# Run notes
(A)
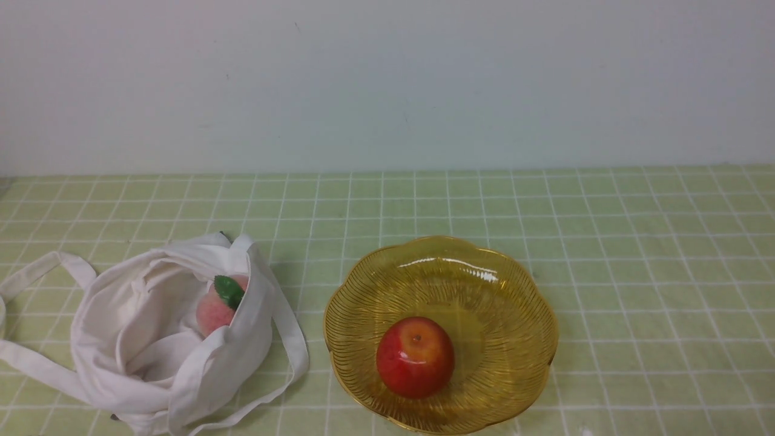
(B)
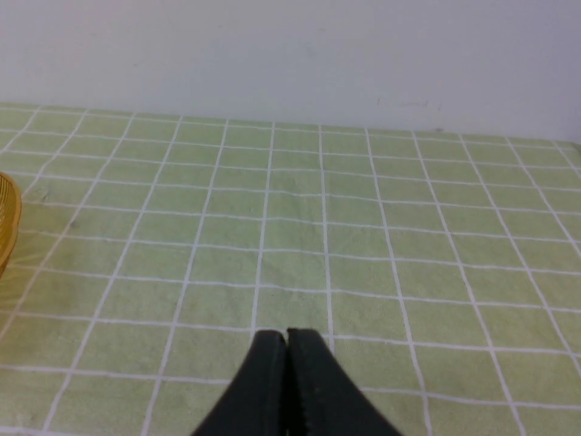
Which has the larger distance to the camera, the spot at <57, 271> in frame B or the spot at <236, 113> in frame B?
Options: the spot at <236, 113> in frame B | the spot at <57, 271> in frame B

the spot at <236, 113> in frame B

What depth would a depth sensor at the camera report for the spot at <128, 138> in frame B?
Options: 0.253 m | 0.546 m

0.546 m

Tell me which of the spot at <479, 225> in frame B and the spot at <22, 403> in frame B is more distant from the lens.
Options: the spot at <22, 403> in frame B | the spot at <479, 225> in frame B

the spot at <479, 225> in frame B

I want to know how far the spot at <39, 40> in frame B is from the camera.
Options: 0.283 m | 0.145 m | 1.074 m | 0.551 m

0.551 m

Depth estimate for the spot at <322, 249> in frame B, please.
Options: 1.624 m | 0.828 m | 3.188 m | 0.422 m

0.422 m

